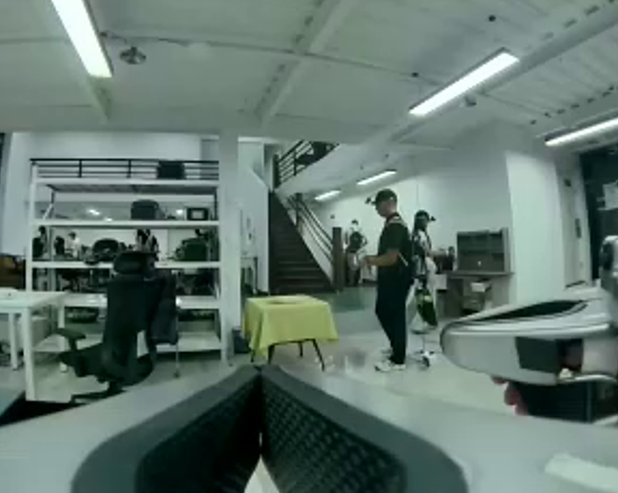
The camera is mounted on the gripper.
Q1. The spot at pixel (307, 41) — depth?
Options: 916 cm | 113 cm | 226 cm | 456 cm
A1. 226 cm

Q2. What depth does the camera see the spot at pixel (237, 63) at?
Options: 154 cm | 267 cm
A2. 267 cm

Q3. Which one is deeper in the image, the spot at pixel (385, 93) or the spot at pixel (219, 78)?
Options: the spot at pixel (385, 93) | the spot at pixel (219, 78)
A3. the spot at pixel (385, 93)

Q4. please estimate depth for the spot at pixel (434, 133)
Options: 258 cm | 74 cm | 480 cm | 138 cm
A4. 480 cm

